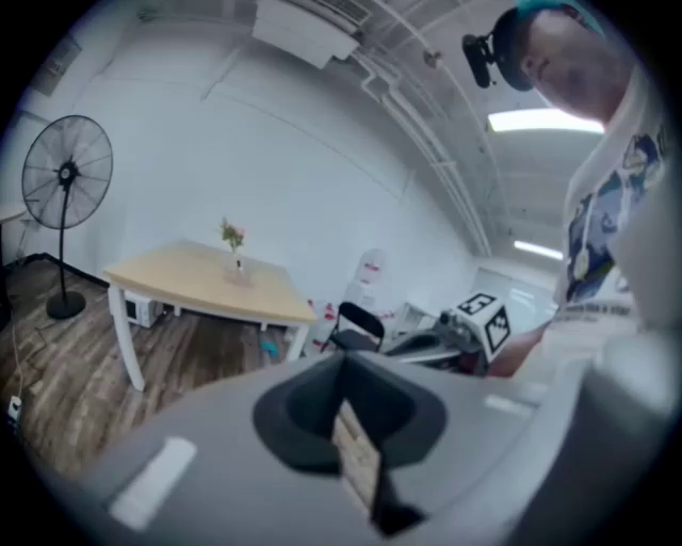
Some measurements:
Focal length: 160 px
The image puts point (372,292) at a depth of 6.4 ft.
Point (359,304) is at a depth of 6.2 ft.
Point (443,263) has a depth from the camera of 10.5 ft.
The actual distance between point (359,304) and point (207,206) is close to 6.1 ft.
The image puts point (364,312) at a depth of 3.9 ft.
A straight line from point (385,263) to point (372,292) would be 1.3 ft long.
